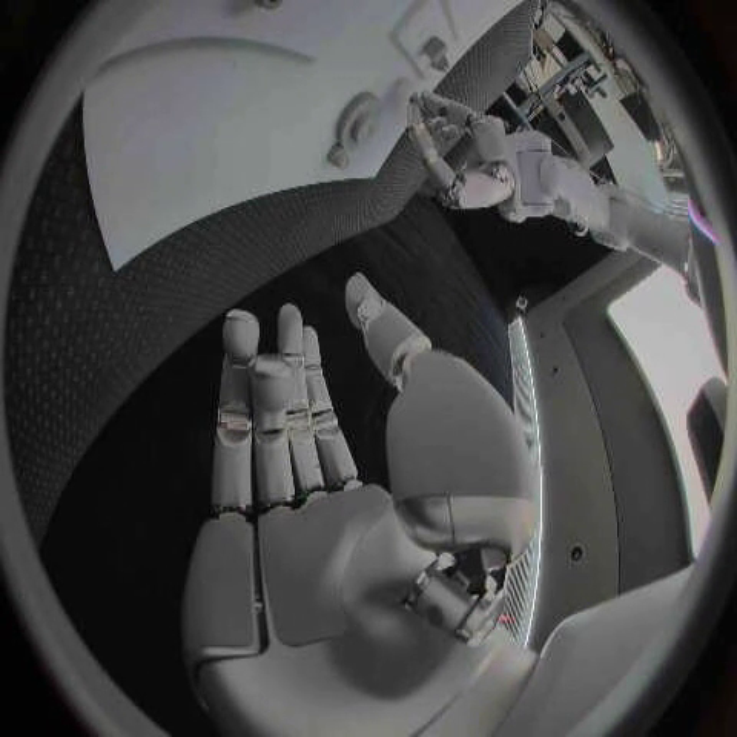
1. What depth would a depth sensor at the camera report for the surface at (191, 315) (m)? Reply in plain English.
Looks like 0.196 m.
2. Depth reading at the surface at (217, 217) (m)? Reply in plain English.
Around 0.140 m.
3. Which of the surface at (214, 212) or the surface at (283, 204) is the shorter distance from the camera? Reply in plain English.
The surface at (214, 212) is closer.
